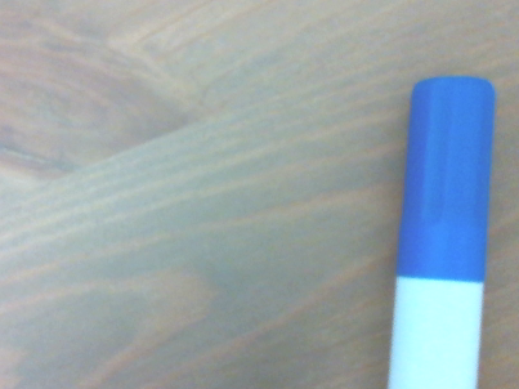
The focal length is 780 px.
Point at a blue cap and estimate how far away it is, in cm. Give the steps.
Position in the image: (443, 228)
Opposite edges: (440, 279), (453, 77)
Size in the image = √((453 - 440)² + (279 - 77)²) = 202 px
Real size ≈ 3.5 cm
Distance from the camera = focal length · real size / size in the image = 780 · 3.5 / 202 = 13.5 cm
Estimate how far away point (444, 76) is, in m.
0.137
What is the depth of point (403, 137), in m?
0.149
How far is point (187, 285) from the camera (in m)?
0.149
